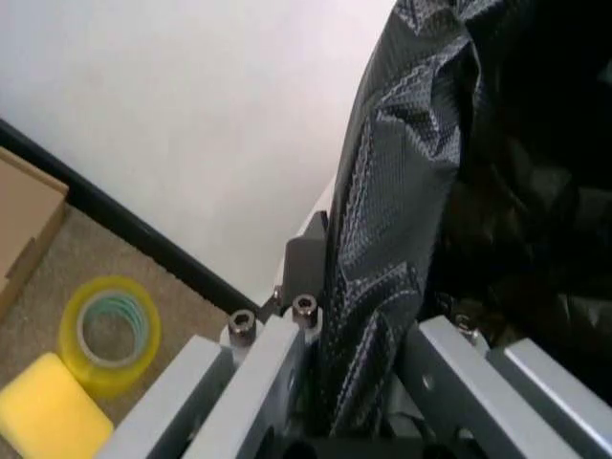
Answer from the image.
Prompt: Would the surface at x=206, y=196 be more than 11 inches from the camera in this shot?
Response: yes

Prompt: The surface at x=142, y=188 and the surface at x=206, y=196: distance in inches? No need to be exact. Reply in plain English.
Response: I'd say 4 inches.

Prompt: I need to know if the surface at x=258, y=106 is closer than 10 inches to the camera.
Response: no

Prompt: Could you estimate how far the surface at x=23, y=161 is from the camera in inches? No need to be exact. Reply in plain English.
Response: It's roughly 16 inches from the lens.

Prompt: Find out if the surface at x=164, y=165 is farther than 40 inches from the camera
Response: no

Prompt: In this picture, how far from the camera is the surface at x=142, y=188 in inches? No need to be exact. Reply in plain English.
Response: Approximately 18 inches.

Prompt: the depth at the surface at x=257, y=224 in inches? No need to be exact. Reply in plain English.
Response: 19 inches from the camera.

